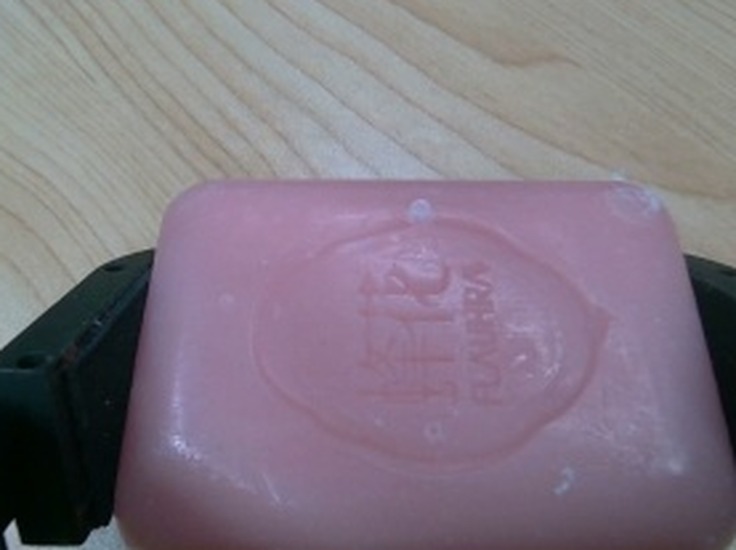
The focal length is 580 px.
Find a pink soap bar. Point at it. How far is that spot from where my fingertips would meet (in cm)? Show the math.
Where the fingertips would meet: pixel (408, 304), depth: about 11.2 cm
Pink soap bar: pixel (423, 402), depth: about 6.8 cm
Ahead = object depth - fingertip depth = 6.8 - 11.2 = -4.4 cm
Right of the fingertips: about -0.2 cm
Down from the fingertips: about 0.8 cm
Total distance = sqrt(ahead^2 + right^2 + down^2) = sqrt((-4.4)^2 + (-0.2)^2 + 0.8^2) = 4.5 cm
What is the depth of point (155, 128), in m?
0.128
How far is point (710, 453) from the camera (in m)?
0.068
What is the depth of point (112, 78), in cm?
13.4
